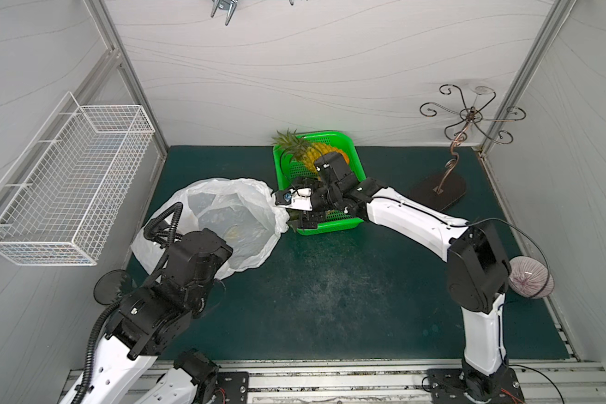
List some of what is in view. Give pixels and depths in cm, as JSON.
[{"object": "bronze ornate hook stand", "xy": [447, 184], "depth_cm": 107.2}, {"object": "white wire basket", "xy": [57, 206], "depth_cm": 68.9}]
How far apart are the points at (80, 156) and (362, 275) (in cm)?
75.7
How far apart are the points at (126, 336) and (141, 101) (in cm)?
81.9
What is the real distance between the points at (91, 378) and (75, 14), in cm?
78.6
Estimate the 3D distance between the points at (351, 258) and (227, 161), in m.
0.56
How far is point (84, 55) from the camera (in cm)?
84.4
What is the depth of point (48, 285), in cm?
71.9
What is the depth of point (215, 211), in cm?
104.4
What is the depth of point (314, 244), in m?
0.99
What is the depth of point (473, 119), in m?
0.87
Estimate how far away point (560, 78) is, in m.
0.91
